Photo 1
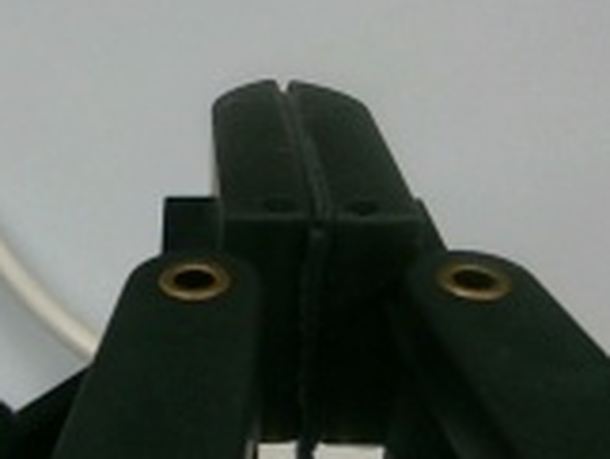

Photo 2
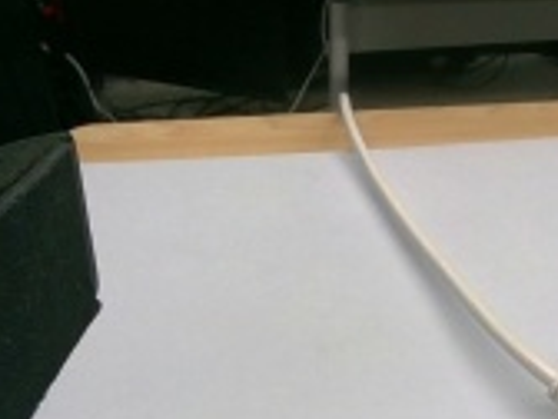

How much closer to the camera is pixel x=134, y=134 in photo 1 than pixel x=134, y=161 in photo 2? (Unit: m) 0.193 metres
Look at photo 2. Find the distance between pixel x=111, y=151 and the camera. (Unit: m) 0.523 metres
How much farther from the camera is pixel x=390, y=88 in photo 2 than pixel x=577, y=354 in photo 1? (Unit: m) 2.112 metres
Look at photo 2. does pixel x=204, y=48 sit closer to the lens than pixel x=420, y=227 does no
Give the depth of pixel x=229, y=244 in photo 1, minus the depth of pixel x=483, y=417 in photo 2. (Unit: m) -0.191 metres
